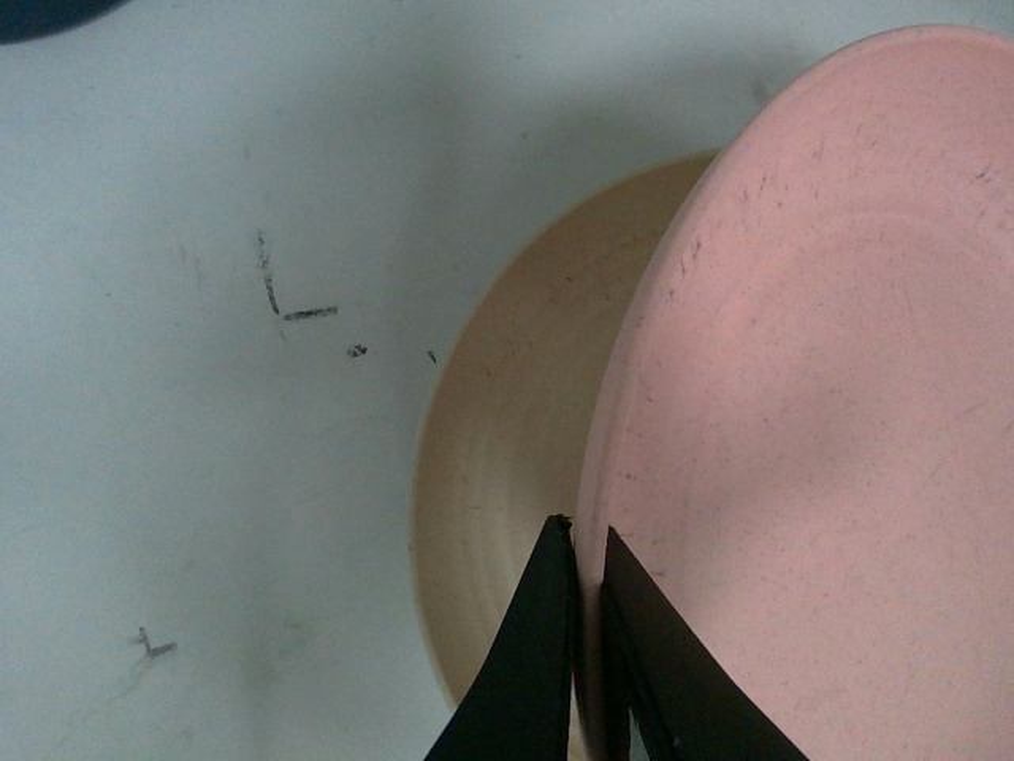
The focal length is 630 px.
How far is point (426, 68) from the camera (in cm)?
21.4
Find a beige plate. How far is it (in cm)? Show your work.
Pixel: (507, 460)
Edges: (426, 644), (604, 189)
Size in pixels = sqrt((604 - 426)^2 + (644 - 189)^2) = 489 px
True size: about 14.9 cm
Distance = focal length * true size / size in pixels = 630 * 14.9 / 489 = 19.2 cm
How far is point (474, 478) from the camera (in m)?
0.182
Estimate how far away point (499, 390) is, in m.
0.185
